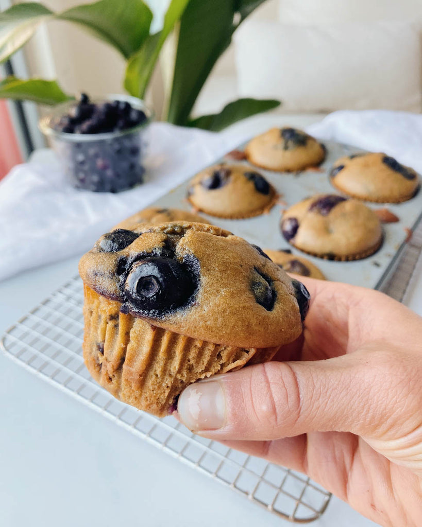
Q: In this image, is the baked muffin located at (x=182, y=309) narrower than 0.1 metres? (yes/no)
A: yes
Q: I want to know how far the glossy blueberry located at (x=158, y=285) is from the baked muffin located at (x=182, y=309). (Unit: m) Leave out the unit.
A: 0.013
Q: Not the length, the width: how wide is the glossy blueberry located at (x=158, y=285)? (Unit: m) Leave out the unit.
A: 0.022
